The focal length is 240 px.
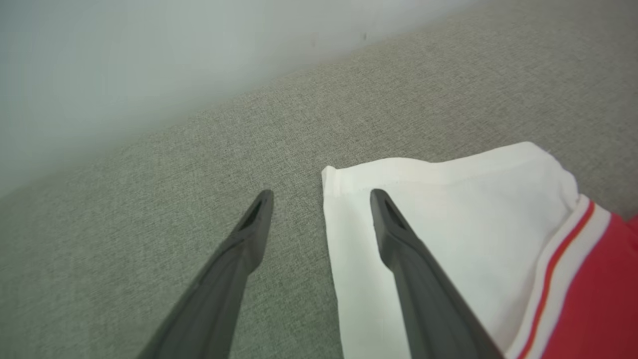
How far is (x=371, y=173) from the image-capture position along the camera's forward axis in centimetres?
14.5

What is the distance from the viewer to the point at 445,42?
225 millimetres

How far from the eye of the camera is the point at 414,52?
0.215m

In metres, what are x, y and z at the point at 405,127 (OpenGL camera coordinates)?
(0.060, 0.044, -0.163)

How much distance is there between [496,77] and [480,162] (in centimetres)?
10.1

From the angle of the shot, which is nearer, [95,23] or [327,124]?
[327,124]

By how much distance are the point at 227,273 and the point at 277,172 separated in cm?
8.1

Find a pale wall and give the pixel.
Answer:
(124,60)

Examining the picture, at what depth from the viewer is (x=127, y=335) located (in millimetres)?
98

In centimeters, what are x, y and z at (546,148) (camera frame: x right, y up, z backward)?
(15.5, 3.1, -15.6)

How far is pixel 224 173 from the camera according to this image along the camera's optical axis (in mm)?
143

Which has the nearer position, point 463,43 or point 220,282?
point 220,282

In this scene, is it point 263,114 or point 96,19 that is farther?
point 96,19

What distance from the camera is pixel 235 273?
0.072 metres

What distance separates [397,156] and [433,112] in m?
0.053

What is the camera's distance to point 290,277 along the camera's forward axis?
0.111 meters

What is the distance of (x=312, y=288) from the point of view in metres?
0.110

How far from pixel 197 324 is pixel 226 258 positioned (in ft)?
0.066
